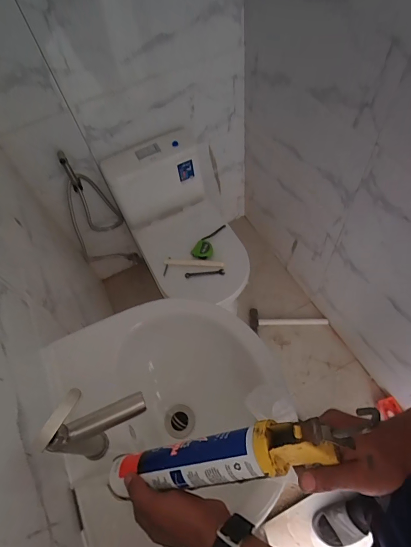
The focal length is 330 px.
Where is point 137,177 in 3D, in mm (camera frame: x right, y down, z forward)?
(-267, -380, 1302)

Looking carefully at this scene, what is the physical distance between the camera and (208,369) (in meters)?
0.61

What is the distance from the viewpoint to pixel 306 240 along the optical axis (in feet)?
4.61

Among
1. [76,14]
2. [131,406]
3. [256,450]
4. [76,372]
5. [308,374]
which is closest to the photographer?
[256,450]

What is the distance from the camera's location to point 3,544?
32.3 cm

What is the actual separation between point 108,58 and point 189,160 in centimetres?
47.9

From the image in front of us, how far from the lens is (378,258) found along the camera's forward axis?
98.9 centimetres

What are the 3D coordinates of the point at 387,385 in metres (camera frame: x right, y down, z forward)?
(0.707, 0.436, 1.282)

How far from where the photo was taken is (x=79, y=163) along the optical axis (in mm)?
1292

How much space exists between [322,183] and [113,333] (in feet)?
2.73

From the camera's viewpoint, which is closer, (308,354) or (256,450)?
(256,450)

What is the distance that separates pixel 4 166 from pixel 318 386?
4.688 feet

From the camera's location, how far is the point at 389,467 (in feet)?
1.10

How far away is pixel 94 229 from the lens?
1.54 meters

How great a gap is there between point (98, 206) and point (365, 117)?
108.5 centimetres

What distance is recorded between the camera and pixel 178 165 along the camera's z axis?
4.357ft

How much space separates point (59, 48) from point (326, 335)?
146.3 cm

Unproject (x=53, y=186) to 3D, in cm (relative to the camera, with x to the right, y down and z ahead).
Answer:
(-60.1, -34.6, 130.9)

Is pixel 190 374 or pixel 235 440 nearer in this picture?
pixel 235 440

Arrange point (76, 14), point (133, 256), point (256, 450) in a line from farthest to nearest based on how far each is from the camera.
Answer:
point (133, 256), point (76, 14), point (256, 450)

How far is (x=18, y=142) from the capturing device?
45.04 inches

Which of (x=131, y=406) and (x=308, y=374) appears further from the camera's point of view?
(x=308, y=374)

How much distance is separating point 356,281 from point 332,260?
6.44 inches
